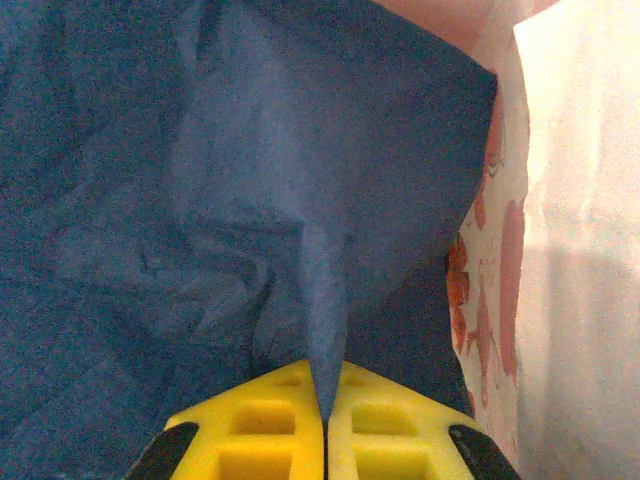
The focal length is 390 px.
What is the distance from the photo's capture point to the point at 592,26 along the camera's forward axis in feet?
0.21

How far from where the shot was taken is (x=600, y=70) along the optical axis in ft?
0.20

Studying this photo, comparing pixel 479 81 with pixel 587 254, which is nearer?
pixel 587 254

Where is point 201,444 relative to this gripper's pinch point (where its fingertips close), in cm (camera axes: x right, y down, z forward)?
(-1.9, -0.3, -3.6)

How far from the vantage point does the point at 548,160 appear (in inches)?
3.03

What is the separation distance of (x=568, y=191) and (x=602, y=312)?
22 mm

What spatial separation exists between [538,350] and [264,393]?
0.06 meters

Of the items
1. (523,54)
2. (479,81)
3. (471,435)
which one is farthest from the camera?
(479,81)

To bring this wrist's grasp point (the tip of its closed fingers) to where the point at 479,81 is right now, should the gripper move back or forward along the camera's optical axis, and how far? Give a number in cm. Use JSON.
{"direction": "forward", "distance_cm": 4.2}

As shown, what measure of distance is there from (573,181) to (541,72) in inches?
0.96

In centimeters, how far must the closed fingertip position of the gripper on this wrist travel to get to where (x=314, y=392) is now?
1.9

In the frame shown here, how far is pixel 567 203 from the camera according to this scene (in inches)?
2.82

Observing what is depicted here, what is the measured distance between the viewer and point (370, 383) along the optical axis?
7.8cm

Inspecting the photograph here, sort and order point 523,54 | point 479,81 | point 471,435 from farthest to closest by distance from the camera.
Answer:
point 479,81 > point 523,54 > point 471,435

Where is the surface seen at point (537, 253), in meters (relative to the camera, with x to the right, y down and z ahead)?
(0.046, 0.003, 0.082)

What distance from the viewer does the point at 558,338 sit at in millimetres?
75

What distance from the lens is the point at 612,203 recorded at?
60mm

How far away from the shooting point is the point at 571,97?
69 millimetres

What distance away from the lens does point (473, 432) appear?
6.1cm

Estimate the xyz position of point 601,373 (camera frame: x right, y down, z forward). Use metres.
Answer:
(0.046, 0.022, 0.063)

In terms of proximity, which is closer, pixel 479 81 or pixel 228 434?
pixel 228 434

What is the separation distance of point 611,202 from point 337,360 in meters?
0.06

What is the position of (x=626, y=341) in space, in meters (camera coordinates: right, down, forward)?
(0.046, 0.015, 0.058)

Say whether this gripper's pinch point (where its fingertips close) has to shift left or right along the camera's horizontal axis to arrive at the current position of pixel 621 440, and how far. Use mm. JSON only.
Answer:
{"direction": "right", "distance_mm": 44}

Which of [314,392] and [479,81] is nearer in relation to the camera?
[314,392]

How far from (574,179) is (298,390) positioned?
6.4 cm

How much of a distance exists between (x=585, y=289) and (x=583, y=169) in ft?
0.07
